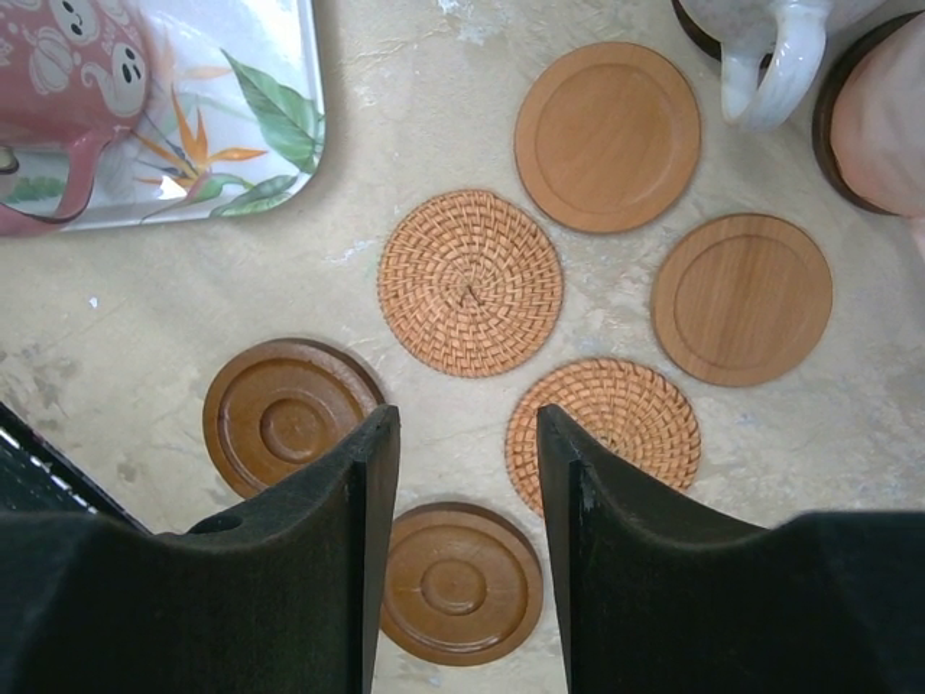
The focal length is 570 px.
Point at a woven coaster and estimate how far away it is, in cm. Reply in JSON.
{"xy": [470, 273], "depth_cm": 30.0}
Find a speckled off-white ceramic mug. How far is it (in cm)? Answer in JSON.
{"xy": [749, 28], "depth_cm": 21.5}
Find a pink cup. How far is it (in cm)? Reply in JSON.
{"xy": [72, 54], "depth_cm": 23.4}
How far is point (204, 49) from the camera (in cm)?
28.5
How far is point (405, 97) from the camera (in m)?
0.29
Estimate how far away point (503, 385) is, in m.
0.32
